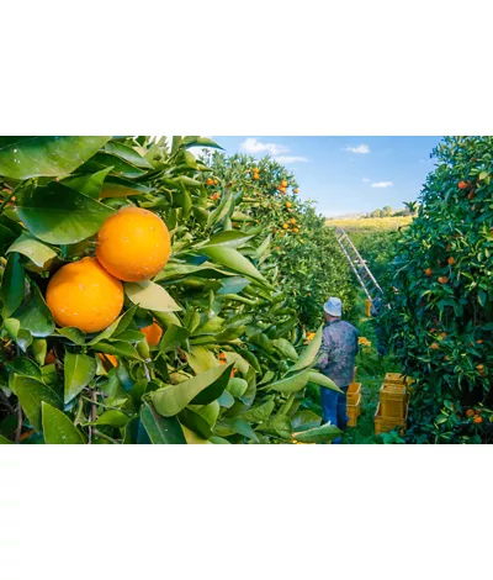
depth from camera for the ripe orange on branch located at column 84, row 296
Roughly is fine.
The estimated depth of the ripe orange on branch located at column 84, row 296 from the camera is 86 cm.
Along the viewing direction, how far away is the green leaf located at column 61, row 214? Roughly is fine.
The distance between the lens and the green leaf located at column 61, row 214 is 84 cm.
Can you measure the green leaf located at column 61, row 214 to the ripe orange on branch located at column 84, row 296? Roughly is fine.
In the real scene, the green leaf located at column 61, row 214 and the ripe orange on branch located at column 84, row 296 are separated by 8 cm, point to point.
Estimate, in the real 3D scene, the distance from the cluster of oranges located at column 107, row 272 to the surface at column 143, row 358. Roughly is fine.
The surface at column 143, row 358 lies at a distance from the cluster of oranges located at column 107, row 272 of about 10 cm.
How far away from the viewer does the surface at column 232, row 259 sit? Roughly is fine.
Along the camera's viewing axis, the surface at column 232, row 259 is 90 cm out.
